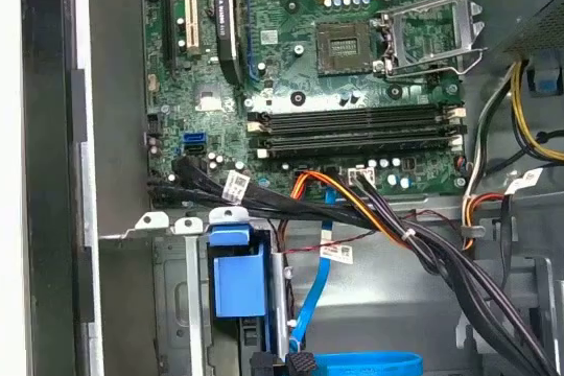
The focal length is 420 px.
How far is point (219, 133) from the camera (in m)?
0.329
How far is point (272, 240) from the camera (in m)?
0.197
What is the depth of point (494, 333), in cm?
20.7
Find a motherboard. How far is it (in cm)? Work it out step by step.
Pixel: (275, 55)
Edge pixels: (146, 76), (459, 76)
Size in pixels = 459 - 146 = 313 px
Real size ~ 24.4 cm
Depth = focal length * real size / size in pixels = 420 * 24.4 / 313 = 32.7 cm
